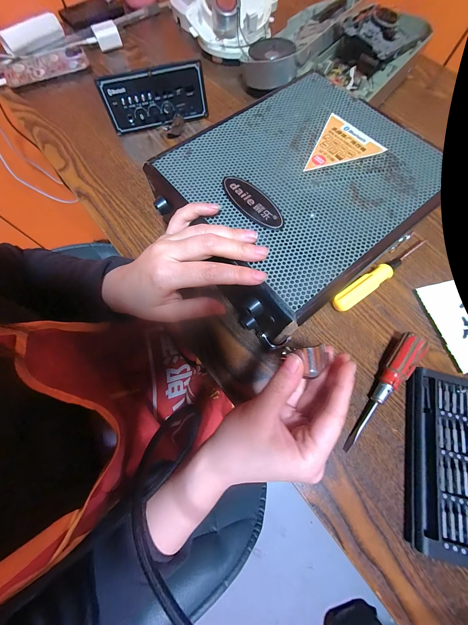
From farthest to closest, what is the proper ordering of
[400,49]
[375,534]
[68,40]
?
[68,40], [400,49], [375,534]

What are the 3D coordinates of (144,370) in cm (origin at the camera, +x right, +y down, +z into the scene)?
(-12.9, 8.4, 31.5)

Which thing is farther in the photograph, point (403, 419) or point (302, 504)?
point (302, 504)

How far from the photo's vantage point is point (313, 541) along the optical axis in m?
0.768

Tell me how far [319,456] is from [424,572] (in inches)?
6.92

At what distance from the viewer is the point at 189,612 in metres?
0.294

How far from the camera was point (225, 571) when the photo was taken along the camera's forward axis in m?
0.323

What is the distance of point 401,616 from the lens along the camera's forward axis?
0.179m

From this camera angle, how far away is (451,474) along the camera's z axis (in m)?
0.197

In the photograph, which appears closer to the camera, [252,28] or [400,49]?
[400,49]

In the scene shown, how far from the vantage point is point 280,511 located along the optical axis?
817mm

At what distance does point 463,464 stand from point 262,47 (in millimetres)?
591

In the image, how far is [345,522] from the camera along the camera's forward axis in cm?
19.8

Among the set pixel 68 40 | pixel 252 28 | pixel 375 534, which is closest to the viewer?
pixel 375 534

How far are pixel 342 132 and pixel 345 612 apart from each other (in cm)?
122.1

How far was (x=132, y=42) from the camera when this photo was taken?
438 mm

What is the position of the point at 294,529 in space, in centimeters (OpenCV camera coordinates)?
(22.0, 78.4, 78.4)

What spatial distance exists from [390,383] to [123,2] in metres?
0.878

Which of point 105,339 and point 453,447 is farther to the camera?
point 105,339

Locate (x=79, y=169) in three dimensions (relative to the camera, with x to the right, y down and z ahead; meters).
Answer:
(-0.239, -0.221, 0.335)

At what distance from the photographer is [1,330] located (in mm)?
145

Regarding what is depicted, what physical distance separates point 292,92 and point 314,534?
1.185m

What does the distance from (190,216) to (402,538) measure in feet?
1.112
